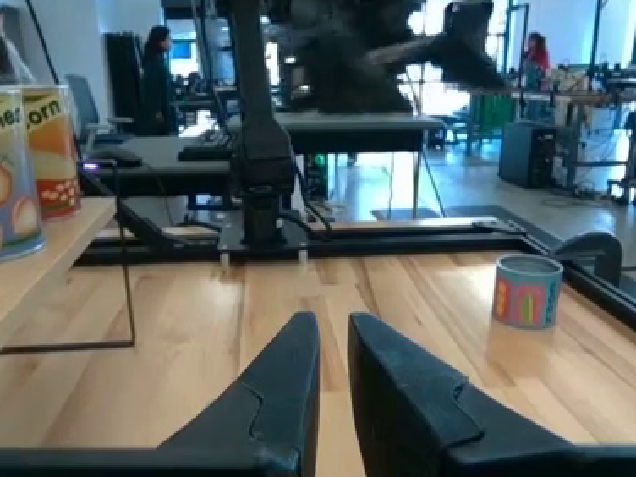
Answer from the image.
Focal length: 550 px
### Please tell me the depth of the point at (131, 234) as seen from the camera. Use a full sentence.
Relative to the camera, the point at (131, 234) sits at a depth of 80.1 centimetres.

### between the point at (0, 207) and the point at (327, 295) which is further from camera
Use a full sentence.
Of the point at (0, 207) and the point at (327, 295), the one with the larger depth is the point at (327, 295).

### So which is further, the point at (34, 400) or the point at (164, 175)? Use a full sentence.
In terms of distance to the camera, between the point at (34, 400) and the point at (164, 175) the larger belongs to the point at (164, 175).

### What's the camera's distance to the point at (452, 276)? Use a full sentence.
The z-distance from the camera to the point at (452, 276) is 70.3 centimetres.

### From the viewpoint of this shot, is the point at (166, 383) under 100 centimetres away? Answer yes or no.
Yes.

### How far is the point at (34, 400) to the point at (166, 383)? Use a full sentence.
Between the point at (34, 400) and the point at (166, 383), the distance is 10.6 centimetres.

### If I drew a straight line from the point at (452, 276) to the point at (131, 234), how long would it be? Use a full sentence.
Measured in 3D, the distance from the point at (452, 276) to the point at (131, 234) is 46.3 centimetres.

